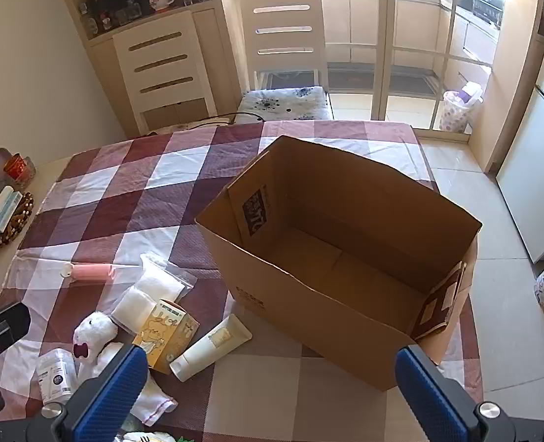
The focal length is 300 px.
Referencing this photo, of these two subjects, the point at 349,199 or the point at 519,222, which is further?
the point at 519,222

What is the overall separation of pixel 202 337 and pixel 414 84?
7.307 ft

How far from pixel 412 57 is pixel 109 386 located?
2.136 m

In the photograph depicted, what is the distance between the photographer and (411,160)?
53.2 centimetres

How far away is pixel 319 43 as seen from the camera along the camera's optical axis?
3.919ft

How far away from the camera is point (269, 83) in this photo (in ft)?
4.700

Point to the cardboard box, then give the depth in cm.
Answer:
(354,270), 39.8 cm

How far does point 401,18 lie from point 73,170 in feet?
6.822

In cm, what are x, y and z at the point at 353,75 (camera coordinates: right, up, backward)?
(56.5, 102.9, -189.8)

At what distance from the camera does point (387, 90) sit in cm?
151.3

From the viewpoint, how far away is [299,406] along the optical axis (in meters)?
0.303

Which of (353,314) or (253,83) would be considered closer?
(353,314)

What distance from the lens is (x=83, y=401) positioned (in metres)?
0.064

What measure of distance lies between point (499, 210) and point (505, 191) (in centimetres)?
13.3

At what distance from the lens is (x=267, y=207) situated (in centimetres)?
36.0

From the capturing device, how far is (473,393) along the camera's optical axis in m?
0.270

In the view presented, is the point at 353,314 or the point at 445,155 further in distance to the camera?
the point at 445,155

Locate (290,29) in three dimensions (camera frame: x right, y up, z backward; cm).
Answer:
(8.4, 86.7, -117.0)
